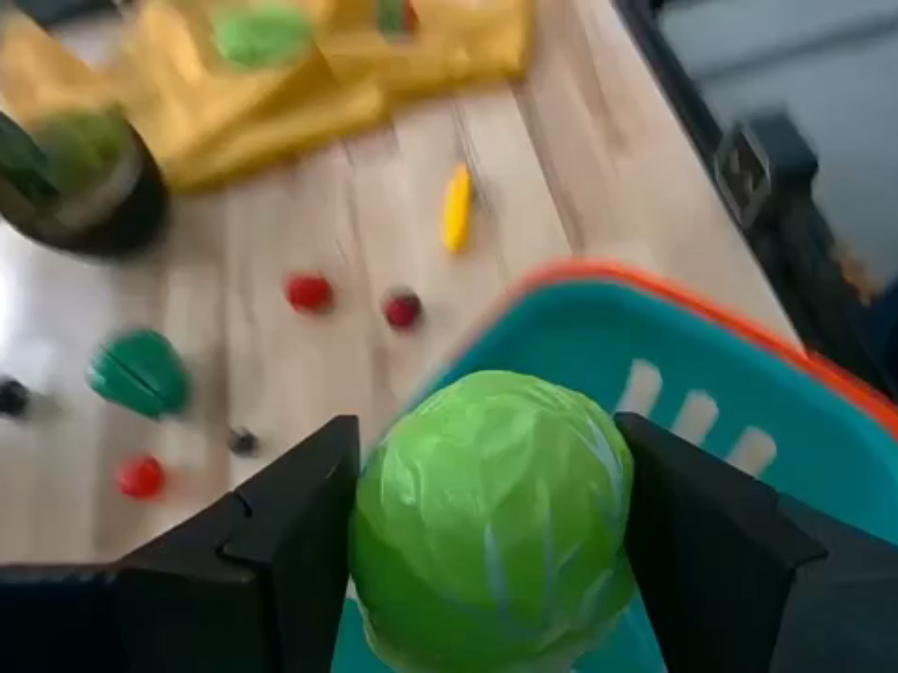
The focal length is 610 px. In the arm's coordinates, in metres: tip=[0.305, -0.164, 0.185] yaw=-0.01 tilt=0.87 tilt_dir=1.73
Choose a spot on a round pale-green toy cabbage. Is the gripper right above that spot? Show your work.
Round pale-green toy cabbage: pixel (491, 509)
Spot straight below the gripper: (495, 447)
Error right in the image ≈ 0.002 m
Error up in the image ≈ -0.017 m
Image right, in the arm's axes = (cos(yaw), sin(yaw)) = (cos(-0.01), sin(-0.01)) = (1.000, -0.010)
Image up, in the arm's axes = (-sin(yaw), cos(yaw)) = (0.010, 1.000)
Move = error right · image right + error up · image up = 0.002 · (1.000, -0.010) + (-0.017) · (0.010, 1.000) = (0.002, -0.017) m
Target = tip + move = (0.305, -0.164) + (0.002, -0.017) = (0.307, -0.181) m
Length of the move = √(0.002² + (-0.017)²) = 0.017 m
Lined up (within 0.02 m)? 0.017 < 0.02, so yes
